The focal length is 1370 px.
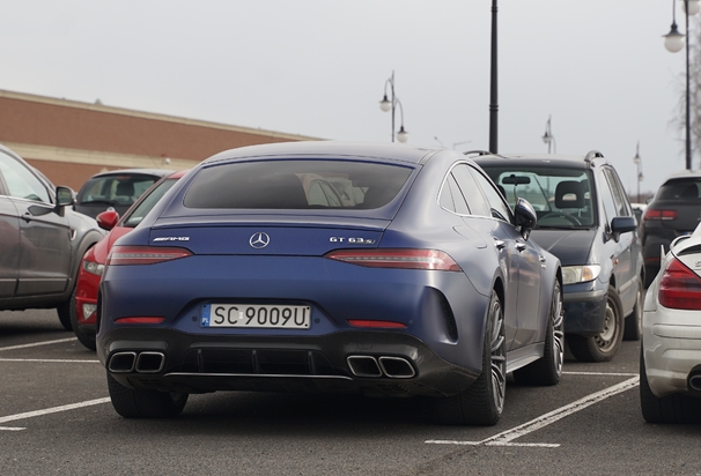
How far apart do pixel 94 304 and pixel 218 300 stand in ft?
15.8

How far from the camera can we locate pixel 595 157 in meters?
12.7

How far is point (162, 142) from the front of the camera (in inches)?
2570

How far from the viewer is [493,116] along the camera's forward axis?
22.8m

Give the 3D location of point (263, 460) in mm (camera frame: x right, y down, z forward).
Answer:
(-394, 1006, 6188)

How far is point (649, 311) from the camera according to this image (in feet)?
23.4

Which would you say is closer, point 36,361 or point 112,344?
point 112,344

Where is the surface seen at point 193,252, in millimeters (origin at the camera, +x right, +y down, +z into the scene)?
(-763, 70, 6671)

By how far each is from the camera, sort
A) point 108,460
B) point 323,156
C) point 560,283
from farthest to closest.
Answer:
point 560,283
point 323,156
point 108,460

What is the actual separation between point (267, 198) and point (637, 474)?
2.39m

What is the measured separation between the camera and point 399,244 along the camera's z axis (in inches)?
259

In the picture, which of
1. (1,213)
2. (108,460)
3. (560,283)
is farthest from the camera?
(1,213)

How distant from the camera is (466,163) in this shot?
8355 millimetres

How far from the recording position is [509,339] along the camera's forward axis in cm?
795

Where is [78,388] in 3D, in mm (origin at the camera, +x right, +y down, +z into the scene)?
(-1803, 999, 9073)

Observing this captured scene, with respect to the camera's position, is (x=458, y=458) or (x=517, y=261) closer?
(x=458, y=458)

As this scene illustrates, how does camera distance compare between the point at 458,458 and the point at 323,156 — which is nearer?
the point at 458,458

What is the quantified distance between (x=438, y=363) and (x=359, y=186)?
3.58ft

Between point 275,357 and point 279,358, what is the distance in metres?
0.02

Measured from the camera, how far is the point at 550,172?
478 inches

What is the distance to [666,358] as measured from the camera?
689cm

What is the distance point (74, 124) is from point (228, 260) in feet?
173

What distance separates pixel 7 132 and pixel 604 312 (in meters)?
45.6
